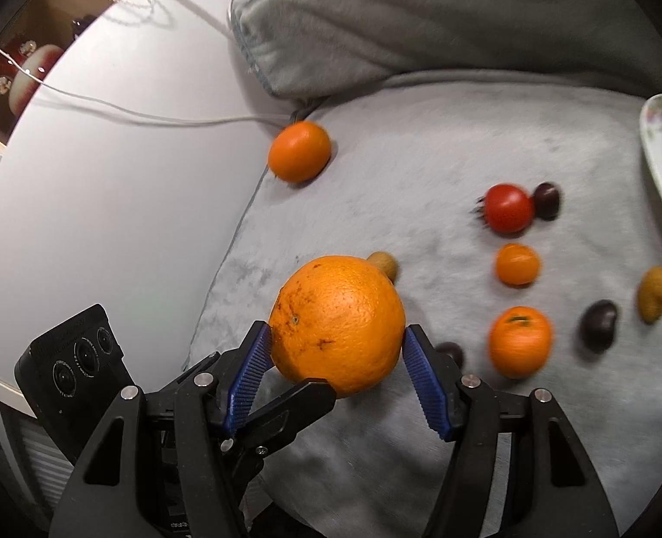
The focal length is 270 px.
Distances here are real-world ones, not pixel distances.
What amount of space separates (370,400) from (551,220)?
167mm

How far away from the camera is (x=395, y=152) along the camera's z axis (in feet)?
0.745

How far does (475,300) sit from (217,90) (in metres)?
0.399

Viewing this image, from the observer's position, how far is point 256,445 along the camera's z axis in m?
0.083

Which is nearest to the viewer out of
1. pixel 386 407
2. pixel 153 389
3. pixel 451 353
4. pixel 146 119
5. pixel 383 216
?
pixel 451 353

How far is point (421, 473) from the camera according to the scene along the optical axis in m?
0.118

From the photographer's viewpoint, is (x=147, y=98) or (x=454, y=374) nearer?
(x=454, y=374)

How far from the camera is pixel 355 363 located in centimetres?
10.3

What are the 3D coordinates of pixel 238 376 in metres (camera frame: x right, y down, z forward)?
(-0.031, 0.036, 0.079)

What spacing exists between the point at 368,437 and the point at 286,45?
42.2cm

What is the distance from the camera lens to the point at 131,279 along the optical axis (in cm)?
27.6

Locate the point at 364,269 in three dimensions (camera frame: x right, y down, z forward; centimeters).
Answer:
(1.5, 0.0, 12.0)

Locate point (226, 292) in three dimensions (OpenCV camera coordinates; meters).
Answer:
(-0.130, 0.030, 0.313)

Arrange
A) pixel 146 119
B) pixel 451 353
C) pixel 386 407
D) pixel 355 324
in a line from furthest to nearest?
pixel 146 119
pixel 386 407
pixel 451 353
pixel 355 324

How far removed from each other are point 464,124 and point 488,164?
5.5 centimetres

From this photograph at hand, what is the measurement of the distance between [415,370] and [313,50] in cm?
35.6

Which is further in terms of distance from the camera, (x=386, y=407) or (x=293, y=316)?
(x=386, y=407)

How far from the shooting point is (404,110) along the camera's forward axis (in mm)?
240

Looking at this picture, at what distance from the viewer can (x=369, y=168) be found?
240 millimetres

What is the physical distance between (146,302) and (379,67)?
425 mm

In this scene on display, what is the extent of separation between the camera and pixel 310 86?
291 mm

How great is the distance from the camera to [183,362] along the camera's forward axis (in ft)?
1.127

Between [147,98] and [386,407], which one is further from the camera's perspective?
[147,98]
